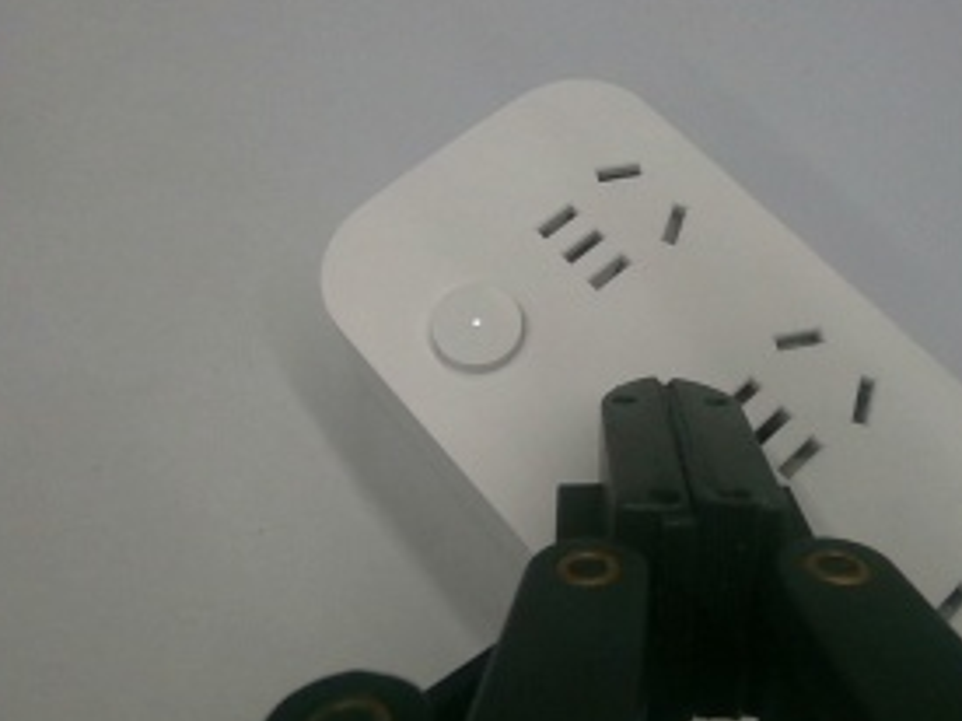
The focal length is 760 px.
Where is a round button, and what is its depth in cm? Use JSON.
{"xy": [474, 316], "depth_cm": 12.0}
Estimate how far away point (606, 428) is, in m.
0.087
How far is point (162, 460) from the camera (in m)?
0.143
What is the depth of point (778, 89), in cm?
18.0
